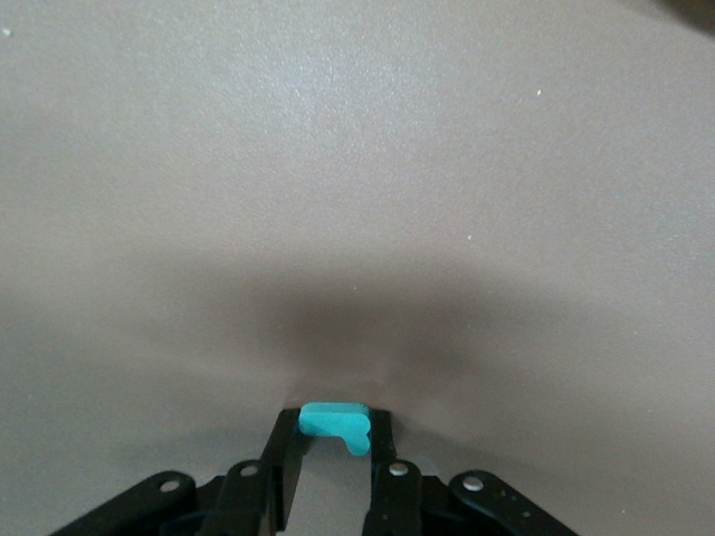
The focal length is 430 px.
the spot at x=649, y=484 camera distance:
16.2 centimetres.
the spot at x=118, y=201 range from camera:
14.3 centimetres.
the spot at x=355, y=242 / the spot at x=118, y=201 distance:
8.0 centimetres.
camera range to the spot at x=630, y=359:
15.3 centimetres.
depth to the spot at x=528, y=312:
15.0 centimetres.
